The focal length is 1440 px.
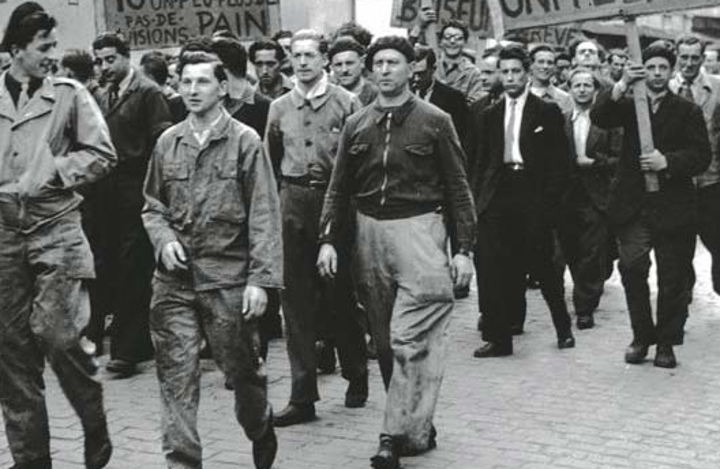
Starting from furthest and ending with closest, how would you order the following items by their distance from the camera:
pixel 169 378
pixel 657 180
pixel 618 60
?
pixel 618 60 → pixel 657 180 → pixel 169 378

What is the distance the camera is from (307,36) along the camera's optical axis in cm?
862

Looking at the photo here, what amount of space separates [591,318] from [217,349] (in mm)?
5387

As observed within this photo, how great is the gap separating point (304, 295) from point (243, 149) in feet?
5.68

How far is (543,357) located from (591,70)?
341 cm

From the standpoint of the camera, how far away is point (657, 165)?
9526 mm

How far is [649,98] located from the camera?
1013cm

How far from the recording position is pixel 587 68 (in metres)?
12.3

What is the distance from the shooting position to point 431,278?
7074 mm

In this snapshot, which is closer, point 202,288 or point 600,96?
point 202,288

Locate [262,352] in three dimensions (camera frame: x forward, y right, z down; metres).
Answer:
(9.86, -0.67, 0.81)

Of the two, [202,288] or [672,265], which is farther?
[672,265]

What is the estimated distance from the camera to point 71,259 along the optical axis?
6.54 metres

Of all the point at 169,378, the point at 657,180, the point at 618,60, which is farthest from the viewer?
the point at 618,60

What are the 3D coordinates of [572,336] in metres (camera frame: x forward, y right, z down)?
(10.51, 1.53, 0.73)

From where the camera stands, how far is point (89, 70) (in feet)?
32.2

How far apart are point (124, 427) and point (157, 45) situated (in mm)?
6535

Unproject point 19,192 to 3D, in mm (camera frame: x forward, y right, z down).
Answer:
(6484, -1547, -188)

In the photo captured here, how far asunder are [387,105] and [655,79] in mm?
3324

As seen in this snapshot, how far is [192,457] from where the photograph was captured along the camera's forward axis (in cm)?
642

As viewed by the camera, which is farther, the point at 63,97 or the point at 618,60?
the point at 618,60

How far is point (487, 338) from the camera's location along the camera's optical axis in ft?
33.0

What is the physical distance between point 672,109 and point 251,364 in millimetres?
4385
